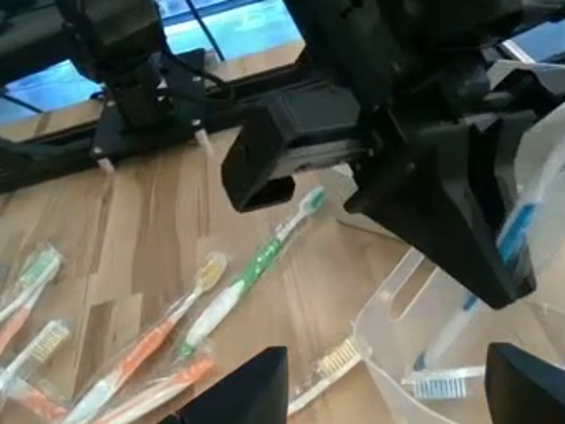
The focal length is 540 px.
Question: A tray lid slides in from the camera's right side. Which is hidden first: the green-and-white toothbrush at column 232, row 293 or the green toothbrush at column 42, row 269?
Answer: the green-and-white toothbrush

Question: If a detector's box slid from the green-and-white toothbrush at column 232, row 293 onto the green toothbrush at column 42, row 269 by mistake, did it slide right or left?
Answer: left

